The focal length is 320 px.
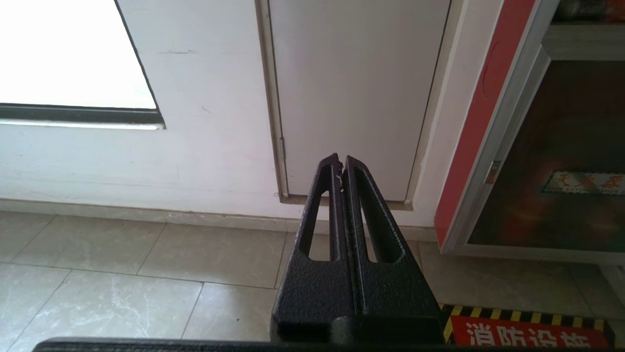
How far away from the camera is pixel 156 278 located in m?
1.33

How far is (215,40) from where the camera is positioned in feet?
3.15

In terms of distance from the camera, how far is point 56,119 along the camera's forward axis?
1267 mm

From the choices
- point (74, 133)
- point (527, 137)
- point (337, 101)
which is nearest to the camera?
point (527, 137)

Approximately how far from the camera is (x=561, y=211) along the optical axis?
100.3 cm

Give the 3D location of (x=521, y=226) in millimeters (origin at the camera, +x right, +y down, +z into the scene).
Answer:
(714, 168, 1067)

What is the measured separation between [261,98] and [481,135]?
0.69m

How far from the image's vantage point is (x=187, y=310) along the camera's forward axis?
1.23 m

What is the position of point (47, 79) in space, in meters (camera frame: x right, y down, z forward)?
(-1.018, -0.374, 1.210)

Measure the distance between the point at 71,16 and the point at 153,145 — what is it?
485 mm

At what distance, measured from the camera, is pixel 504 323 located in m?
1.13

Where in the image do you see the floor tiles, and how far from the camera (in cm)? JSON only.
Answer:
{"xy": [146, 288], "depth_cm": 129.9}

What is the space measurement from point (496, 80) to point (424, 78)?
224 millimetres

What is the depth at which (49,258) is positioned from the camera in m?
1.43

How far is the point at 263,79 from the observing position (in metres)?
1.03

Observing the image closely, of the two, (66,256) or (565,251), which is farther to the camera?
(66,256)

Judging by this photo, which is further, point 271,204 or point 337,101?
point 271,204

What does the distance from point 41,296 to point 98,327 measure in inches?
13.00
